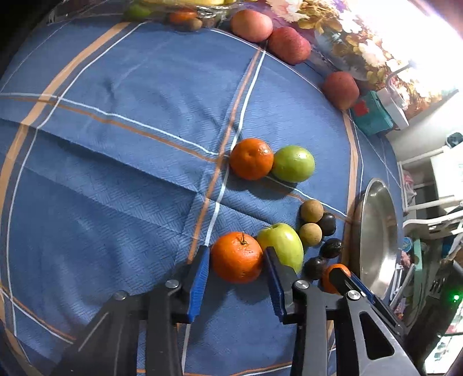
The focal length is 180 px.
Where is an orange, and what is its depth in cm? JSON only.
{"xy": [237, 255], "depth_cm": 11.3}
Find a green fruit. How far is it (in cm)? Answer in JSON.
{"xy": [293, 162], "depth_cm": 14.8}
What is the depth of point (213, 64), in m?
0.167
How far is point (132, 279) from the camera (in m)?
0.108
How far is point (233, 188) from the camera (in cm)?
15.2
